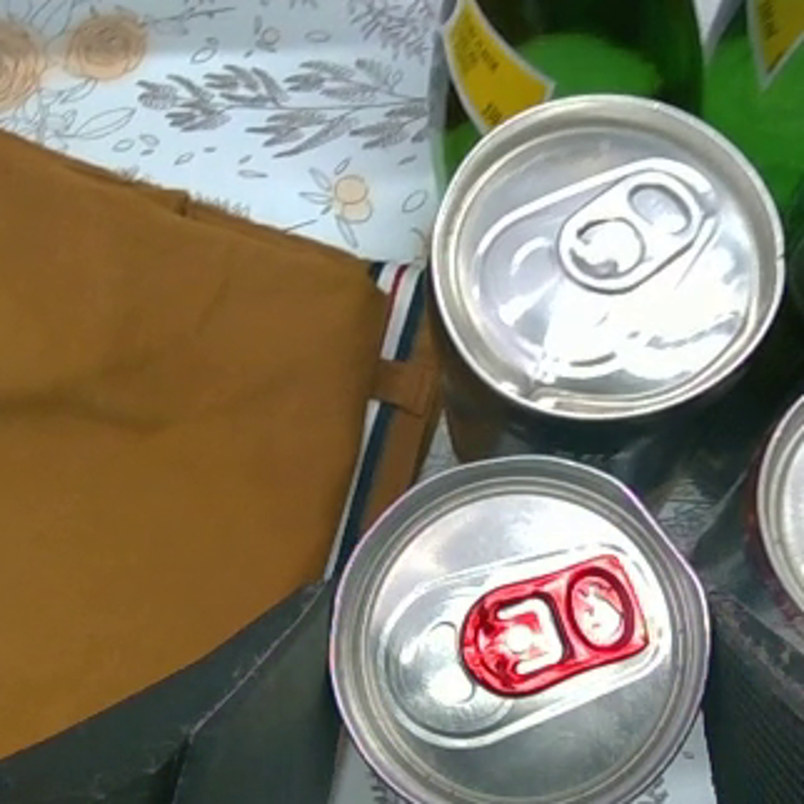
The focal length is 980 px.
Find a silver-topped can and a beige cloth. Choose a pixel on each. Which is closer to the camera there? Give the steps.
Silver-topped can: pixel (520, 652), depth ≈ 12.7 cm
Beige cloth: pixel (58, 395), depth ≈ 26.1 cm
Comparison: 12.7 < 26.1
Closer to the camera: silver-topped can
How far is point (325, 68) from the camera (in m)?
0.329
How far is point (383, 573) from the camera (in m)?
0.130
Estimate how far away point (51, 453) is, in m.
0.265
